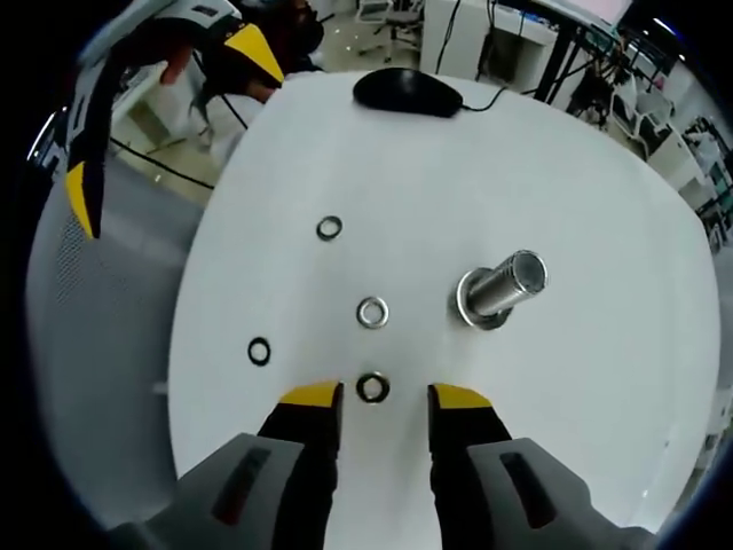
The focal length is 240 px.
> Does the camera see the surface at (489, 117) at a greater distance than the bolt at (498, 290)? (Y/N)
Y
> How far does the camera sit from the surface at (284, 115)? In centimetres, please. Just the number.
21.1
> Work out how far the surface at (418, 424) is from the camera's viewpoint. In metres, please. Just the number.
0.124
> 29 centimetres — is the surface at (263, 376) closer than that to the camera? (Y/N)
Y
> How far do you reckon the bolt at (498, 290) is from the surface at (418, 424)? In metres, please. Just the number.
0.091
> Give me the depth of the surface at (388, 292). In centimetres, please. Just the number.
14.8
